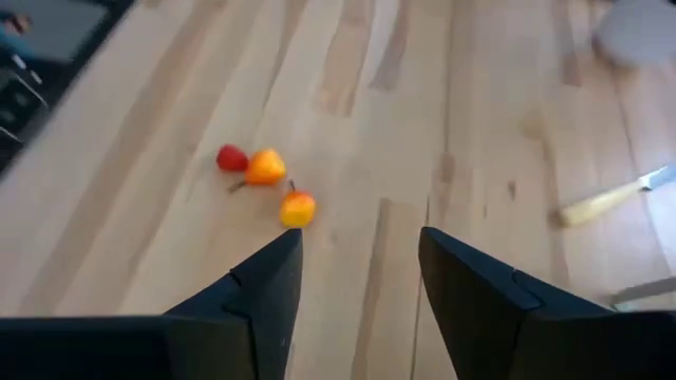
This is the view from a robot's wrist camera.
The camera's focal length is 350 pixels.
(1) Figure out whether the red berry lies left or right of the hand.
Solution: Easy: left.
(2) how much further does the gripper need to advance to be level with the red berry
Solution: 19.3 centimeters forward.
